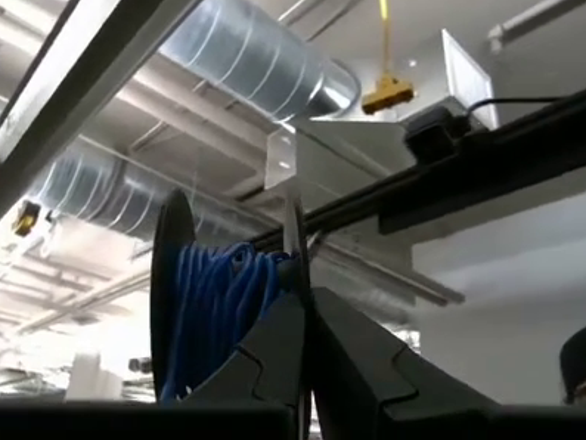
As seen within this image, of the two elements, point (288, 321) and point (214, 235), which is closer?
point (288, 321)

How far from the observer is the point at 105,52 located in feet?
3.677

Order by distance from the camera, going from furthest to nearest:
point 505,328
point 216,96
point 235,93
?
point 505,328, point 216,96, point 235,93

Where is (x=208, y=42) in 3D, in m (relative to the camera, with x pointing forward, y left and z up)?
(1.464, 0.261, 0.548)

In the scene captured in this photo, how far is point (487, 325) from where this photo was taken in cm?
347.6

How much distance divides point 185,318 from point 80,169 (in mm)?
2614

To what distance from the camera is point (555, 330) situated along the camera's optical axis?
10.366ft

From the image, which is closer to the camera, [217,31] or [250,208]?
[217,31]

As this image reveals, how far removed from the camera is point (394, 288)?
3.799 m

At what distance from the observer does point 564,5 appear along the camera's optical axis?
1.940 meters

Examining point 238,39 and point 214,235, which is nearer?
point 238,39

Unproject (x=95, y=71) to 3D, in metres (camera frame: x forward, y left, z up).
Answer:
(1.181, 0.503, 0.377)

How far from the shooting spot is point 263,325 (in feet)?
0.271

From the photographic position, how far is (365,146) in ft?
6.311

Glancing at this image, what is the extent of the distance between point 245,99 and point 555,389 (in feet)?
8.811

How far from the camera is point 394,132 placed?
5.979ft

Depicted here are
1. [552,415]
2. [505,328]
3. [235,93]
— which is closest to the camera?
[552,415]

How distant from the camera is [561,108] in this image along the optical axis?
0.445 meters

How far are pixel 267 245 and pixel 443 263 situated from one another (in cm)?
340.0

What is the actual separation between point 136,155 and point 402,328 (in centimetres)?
247.0

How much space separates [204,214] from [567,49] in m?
2.043

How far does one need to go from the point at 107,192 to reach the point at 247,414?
2.747 m

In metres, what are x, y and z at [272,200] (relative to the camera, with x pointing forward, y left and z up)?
(3.212, 0.144, 0.132)
